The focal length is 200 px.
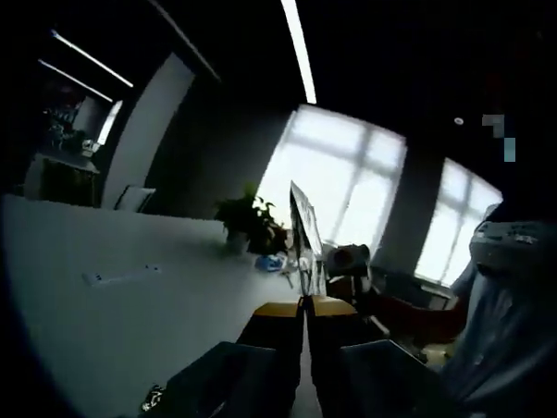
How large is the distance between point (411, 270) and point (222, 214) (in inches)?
93.42

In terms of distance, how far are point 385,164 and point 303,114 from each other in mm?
1371

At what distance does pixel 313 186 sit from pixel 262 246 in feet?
4.891

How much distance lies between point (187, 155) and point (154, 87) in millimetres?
1217

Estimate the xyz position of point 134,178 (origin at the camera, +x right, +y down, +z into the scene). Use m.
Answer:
(-1.982, -0.410, 2.125)

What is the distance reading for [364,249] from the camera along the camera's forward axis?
32.3 cm

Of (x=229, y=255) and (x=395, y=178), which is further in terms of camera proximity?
(x=395, y=178)

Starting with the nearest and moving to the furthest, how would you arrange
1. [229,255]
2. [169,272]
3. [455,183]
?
[169,272], [229,255], [455,183]

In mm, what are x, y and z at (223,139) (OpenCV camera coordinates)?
(-828, -1025, 2695)

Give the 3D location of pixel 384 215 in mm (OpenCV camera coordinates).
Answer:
(1344, 75, 2239)

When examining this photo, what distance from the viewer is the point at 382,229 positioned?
7.251ft

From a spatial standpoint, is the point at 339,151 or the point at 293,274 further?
the point at 339,151

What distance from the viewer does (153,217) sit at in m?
1.023

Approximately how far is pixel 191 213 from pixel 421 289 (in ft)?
9.751

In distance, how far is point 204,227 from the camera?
136.5cm

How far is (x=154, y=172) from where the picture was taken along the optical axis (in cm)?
269.0

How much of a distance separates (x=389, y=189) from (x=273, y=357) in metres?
2.639

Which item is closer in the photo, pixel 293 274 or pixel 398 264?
pixel 293 274

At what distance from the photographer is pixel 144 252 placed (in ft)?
1.935

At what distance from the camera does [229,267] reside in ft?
2.743

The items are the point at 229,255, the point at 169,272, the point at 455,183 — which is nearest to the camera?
the point at 169,272

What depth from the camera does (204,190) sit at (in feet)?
8.713

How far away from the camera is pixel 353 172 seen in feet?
7.802
